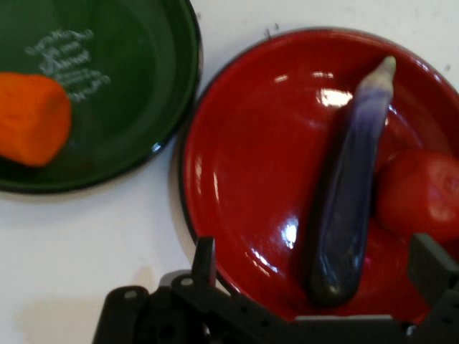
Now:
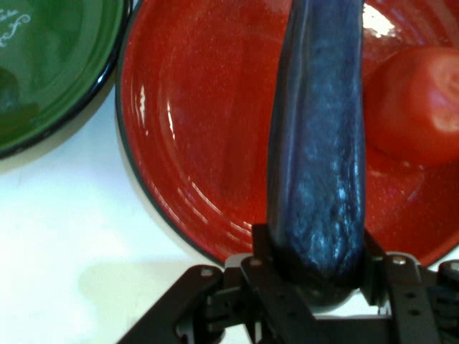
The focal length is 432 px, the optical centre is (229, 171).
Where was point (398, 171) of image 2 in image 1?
[394, 246]
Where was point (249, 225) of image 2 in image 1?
[270, 275]
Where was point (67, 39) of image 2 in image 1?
[139, 101]
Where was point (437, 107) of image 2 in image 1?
[433, 200]
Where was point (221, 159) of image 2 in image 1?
[252, 216]
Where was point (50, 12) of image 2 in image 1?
[128, 78]
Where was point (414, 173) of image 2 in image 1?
[407, 249]
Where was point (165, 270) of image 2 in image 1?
hidden
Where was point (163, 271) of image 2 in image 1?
hidden
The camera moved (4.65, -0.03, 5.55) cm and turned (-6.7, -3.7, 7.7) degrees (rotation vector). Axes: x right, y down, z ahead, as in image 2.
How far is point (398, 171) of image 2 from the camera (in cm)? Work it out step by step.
Same point in image 1: (394, 246)
Lens distortion: small
Corrected for the turn = (394, 246) rotated by (6.7, 3.7, -7.7) degrees = (430, 171)
Parallax in x = 430 - 398 = 32 px
Pixels from centre = 430 - 229 = 201 px
Depth = (focal length * move right - pixels from centre * move ahead) / parallax = (432 * 4.65 - 201 * 5.55) / 32 = (2008.8 - 1115.55) / 32 = 893.25 / 32 = 27.9 cm
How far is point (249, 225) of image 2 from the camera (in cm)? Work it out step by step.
Same point in image 1: (270, 275)
Lens distortion: small
Corrected for the turn = (270, 275) rotated by (6.7, 3.7, -7.7) degrees = (307, 215)
Parallax in x = 307 - 249 = 58 px
Pixels from centre = 307 - 229 = 78 px
Depth = (focal length * move right - pixels from centre * move ahead) / parallax = (432 * 4.65 - 78 * 5.55) / 58 = (2008.8 - 432.9) / 58 = 1575.9 / 58 = 27.2 cm
